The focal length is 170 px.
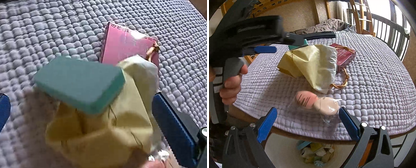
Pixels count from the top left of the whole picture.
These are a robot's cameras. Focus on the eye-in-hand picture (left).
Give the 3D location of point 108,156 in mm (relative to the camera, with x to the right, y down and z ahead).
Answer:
(5, 51, 114)

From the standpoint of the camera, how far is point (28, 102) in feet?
0.514

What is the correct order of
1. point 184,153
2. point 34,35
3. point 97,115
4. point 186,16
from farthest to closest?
point 186,16 → point 34,35 → point 97,115 → point 184,153

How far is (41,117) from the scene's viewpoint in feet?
0.510

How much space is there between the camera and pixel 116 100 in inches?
4.86

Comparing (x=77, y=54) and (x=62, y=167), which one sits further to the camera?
(x=77, y=54)

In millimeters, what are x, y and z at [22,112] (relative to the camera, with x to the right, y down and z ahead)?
(-74, 30, 151)

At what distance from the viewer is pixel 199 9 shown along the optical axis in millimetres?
997

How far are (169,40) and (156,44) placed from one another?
0.228 ft

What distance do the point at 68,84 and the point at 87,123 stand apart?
3.4 cm

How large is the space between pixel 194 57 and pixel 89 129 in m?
0.232

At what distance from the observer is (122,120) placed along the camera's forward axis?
0.394 feet

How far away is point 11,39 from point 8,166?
139 mm

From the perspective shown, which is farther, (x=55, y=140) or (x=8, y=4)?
(x=8, y=4)

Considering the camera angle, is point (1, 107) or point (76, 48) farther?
point (76, 48)

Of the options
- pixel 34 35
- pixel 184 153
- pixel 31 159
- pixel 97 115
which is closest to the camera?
pixel 184 153

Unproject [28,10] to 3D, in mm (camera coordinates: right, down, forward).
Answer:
(-98, -95, 197)

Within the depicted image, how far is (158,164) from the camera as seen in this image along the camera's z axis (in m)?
0.155

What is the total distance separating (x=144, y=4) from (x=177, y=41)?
0.090 m

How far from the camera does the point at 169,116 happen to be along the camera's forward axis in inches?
3.81

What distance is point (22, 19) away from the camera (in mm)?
190

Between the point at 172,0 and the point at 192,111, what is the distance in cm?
24.8

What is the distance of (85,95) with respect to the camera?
0.380ft
